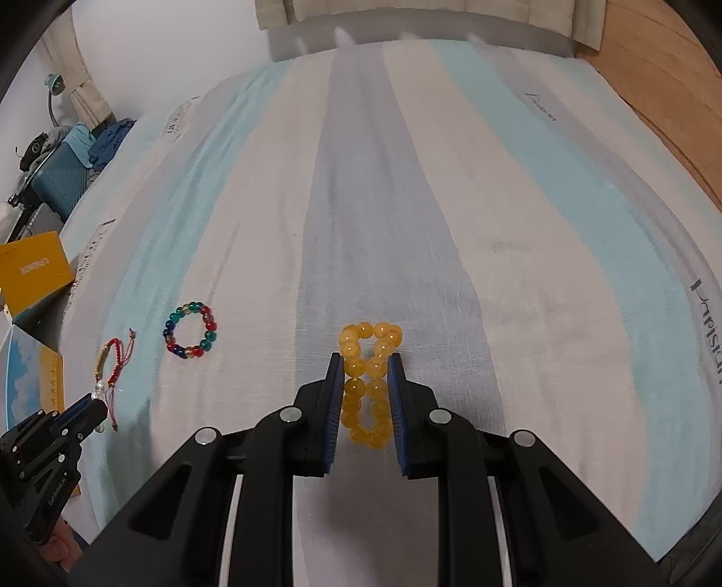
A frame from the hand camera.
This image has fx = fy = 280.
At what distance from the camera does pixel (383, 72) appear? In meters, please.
0.530 meters

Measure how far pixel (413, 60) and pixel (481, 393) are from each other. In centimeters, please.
80.3 centimeters

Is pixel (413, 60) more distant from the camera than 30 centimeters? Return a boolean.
true

